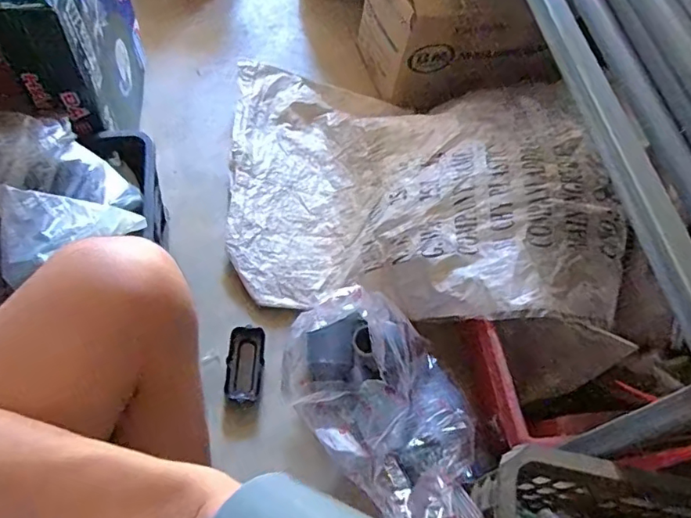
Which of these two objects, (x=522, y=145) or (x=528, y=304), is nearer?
(x=528, y=304)

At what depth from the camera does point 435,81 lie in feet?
3.418

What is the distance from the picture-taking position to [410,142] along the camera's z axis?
877 mm

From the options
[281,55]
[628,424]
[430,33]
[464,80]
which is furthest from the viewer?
[281,55]

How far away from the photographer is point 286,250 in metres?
0.859

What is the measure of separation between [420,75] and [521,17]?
0.199m

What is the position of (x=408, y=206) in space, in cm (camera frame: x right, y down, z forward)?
(9.3, -8.0, 79.6)

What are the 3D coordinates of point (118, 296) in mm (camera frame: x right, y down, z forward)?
(-175, 29, 389)

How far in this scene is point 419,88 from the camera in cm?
104.8

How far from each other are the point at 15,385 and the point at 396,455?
0.379 meters

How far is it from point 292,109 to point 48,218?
0.566 meters

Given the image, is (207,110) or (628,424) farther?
(207,110)

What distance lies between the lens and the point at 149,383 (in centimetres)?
41.2

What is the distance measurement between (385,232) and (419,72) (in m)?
0.392

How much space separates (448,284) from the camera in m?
0.735

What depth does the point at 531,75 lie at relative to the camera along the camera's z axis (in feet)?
3.520

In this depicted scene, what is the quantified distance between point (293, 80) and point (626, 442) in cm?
85.7

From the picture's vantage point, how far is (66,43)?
2.100 feet

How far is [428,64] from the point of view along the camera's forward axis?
1.009m

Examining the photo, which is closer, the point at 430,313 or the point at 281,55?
the point at 430,313

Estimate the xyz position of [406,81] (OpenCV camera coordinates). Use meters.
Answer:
(0.118, -0.347, 1.033)

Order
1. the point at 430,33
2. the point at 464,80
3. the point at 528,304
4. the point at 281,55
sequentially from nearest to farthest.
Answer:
1. the point at 528,304
2. the point at 430,33
3. the point at 464,80
4. the point at 281,55

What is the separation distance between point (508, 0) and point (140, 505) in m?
0.968
